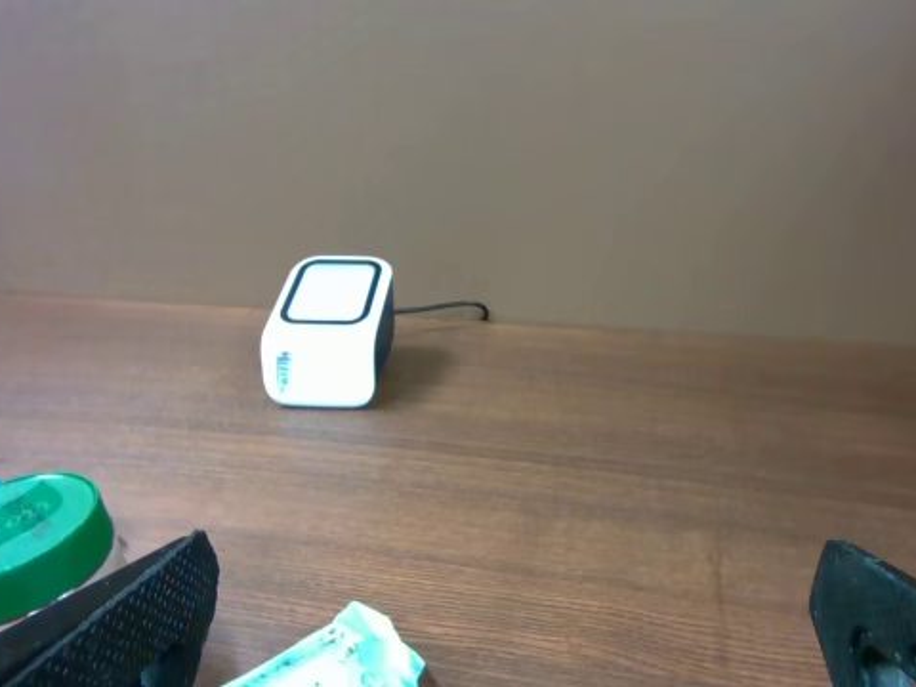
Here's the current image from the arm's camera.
(1) If you walked around to the far side and faced the camera, would the green lid be on your left or right relative to the white barcode scanner?
Solution: Right
(2) In the camera image, is it false that the green lid isn't on the white barcode scanner's right?
Solution: No
(3) After rotating the image 180 degrees, would the packet at <353, 655> be shown lower than the green lid?
Solution: No
(4) If your eyes travel up the frame, which of the packet at <353, 655> or the white barcode scanner is the final one they meet?
Solution: The white barcode scanner
